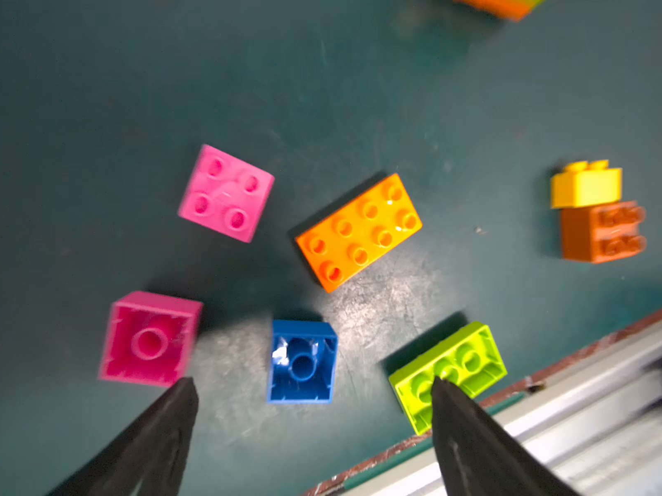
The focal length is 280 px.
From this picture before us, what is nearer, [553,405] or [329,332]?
[329,332]

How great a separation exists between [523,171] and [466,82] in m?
0.063

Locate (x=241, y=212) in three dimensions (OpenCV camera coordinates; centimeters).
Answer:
(-4.0, -1.5, 12.1)

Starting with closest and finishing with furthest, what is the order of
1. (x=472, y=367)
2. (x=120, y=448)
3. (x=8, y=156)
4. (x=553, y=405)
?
(x=120, y=448)
(x=8, y=156)
(x=472, y=367)
(x=553, y=405)

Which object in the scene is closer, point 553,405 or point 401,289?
point 401,289

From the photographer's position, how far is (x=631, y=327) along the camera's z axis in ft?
0.700

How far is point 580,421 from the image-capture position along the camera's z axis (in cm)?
20.7

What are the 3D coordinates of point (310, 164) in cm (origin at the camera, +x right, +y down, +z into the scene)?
(-1.2, -4.2, 14.7)

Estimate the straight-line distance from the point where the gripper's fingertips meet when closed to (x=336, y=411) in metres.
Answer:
0.076

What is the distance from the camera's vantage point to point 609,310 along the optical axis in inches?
8.13

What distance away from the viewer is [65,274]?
122mm

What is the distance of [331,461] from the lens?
163 millimetres

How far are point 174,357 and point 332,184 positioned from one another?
11.0 cm

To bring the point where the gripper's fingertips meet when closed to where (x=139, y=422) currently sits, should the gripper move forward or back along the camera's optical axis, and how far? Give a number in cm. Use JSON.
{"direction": "back", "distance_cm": 2.5}

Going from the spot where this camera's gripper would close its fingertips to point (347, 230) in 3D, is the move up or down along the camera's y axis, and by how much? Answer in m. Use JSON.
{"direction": "up", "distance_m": 0.057}

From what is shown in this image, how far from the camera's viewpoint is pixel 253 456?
150mm

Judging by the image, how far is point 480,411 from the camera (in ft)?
0.263

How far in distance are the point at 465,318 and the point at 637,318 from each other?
14.3cm

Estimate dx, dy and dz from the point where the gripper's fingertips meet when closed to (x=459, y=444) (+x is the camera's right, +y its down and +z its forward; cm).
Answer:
(4.2, 0.5, -1.3)

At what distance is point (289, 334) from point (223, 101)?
4.42 inches

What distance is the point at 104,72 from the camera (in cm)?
12.0

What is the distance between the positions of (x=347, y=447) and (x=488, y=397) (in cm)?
9.6

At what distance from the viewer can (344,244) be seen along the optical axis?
0.481ft

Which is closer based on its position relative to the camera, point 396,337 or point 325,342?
point 325,342

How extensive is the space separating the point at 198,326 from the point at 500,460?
0.421 feet

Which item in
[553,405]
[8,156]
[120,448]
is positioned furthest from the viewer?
[553,405]

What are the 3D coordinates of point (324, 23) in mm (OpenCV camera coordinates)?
(-4, -110, 142)
